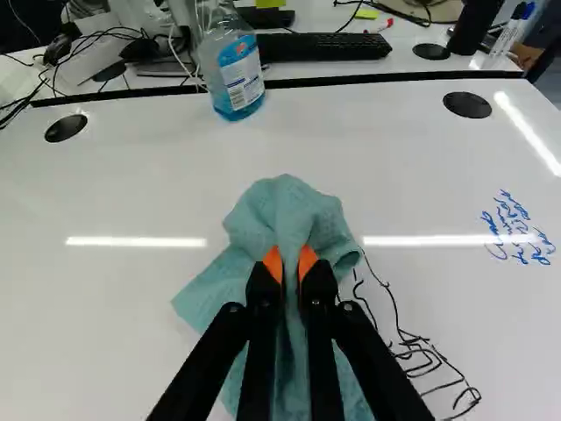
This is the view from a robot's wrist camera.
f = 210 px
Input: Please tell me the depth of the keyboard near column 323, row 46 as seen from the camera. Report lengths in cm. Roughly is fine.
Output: It's roughly 48 cm from the lens.
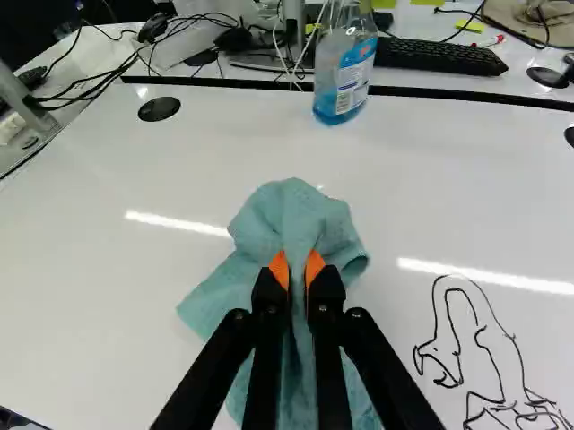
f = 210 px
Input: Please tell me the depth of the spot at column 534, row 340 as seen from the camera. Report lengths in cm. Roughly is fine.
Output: It's roughly 21 cm from the lens.
